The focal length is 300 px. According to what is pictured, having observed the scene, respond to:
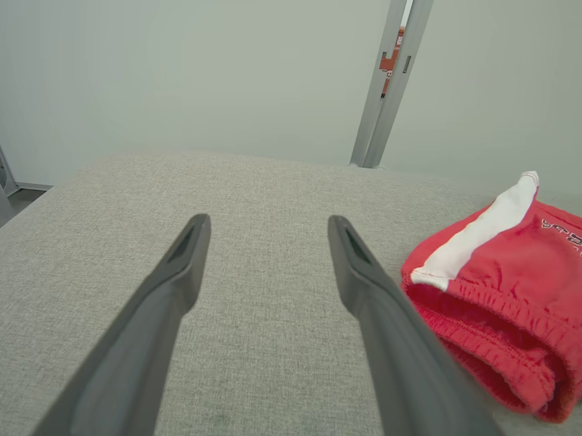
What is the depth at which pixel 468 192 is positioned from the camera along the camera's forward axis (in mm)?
419

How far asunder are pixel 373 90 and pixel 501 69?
266 millimetres

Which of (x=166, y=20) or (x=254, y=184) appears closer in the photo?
(x=254, y=184)

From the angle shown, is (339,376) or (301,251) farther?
(301,251)

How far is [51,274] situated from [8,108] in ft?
2.473

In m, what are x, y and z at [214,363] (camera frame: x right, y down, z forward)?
(-0.048, 0.092, 0.184)

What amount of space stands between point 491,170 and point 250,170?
0.685m

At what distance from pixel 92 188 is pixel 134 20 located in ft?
1.489

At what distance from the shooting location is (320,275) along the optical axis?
0.251 meters

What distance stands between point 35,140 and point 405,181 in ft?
2.961

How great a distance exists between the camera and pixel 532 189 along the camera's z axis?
14.11 inches

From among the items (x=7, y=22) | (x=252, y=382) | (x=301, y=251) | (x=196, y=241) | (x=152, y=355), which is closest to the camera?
(x=152, y=355)

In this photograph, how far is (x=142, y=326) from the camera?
2.48 inches

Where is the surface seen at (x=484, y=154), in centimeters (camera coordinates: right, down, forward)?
(47.5, -15.7, 76.0)

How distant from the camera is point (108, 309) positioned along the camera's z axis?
201 millimetres

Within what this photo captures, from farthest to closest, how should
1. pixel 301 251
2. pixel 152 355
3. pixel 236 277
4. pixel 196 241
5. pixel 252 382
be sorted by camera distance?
pixel 301 251
pixel 236 277
pixel 252 382
pixel 196 241
pixel 152 355

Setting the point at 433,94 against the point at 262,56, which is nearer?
the point at 262,56

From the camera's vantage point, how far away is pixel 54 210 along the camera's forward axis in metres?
0.290

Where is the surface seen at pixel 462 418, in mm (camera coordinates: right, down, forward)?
(28, 33, 51)

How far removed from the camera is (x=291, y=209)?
1.061ft

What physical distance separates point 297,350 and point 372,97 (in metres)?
0.625

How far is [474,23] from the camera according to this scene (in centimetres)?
59.3

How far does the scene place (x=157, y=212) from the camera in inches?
11.55
